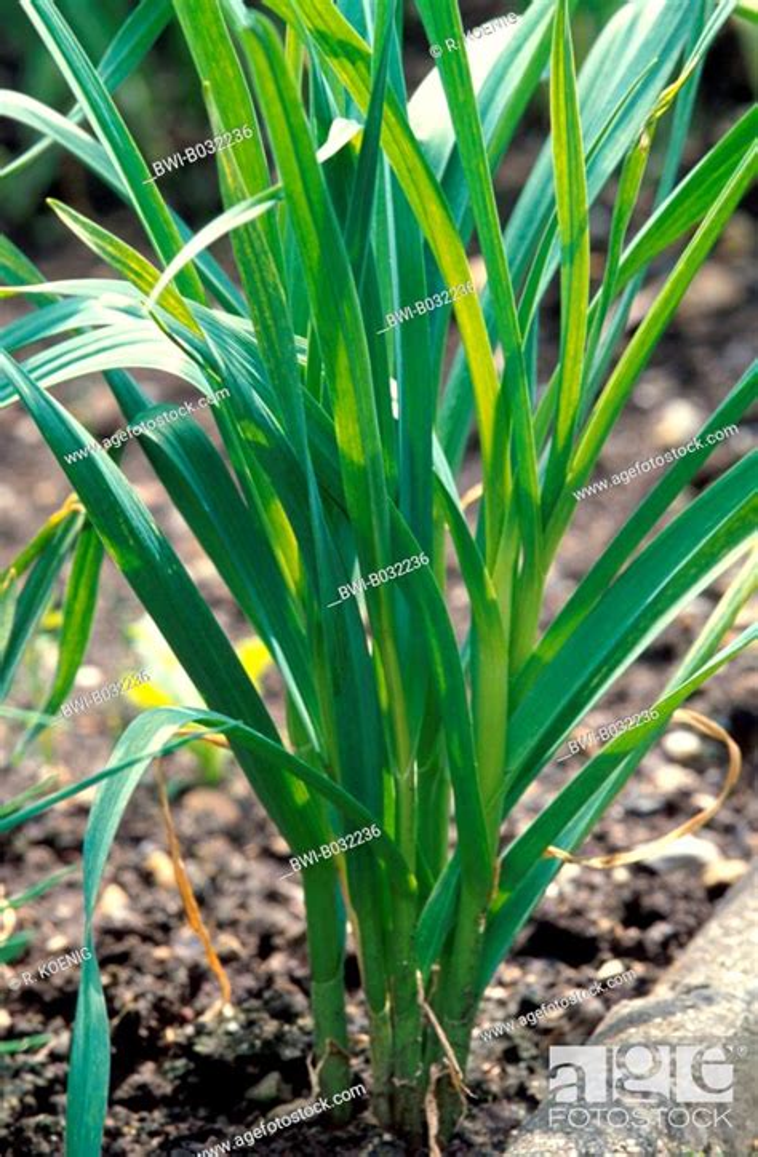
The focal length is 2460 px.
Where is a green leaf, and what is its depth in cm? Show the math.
Location: (72, 625)
Opposite edges: (18, 758), (95, 532)
Span in the image = sqrt((95 - 18)^2 + (758 - 532)^2) = 239 px
True span ≈ 10.0 cm
Distance = focal length * true span / span in the image = 2460 * 10.0 / 239 = 102.9 cm
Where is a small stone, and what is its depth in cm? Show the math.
Location: (685, 854)
Opposite edges: (646, 863), (717, 847)
Span in the image = sqrt((717 - 646)^2 + (863 - 847)^2) = 73 px
True span ≈ 3.6 cm
Distance = focal length * true span / span in the image = 2460 * 3.6 / 73 = 121.3 cm
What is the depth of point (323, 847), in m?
0.962
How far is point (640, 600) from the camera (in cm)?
94.4
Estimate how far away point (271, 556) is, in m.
0.943
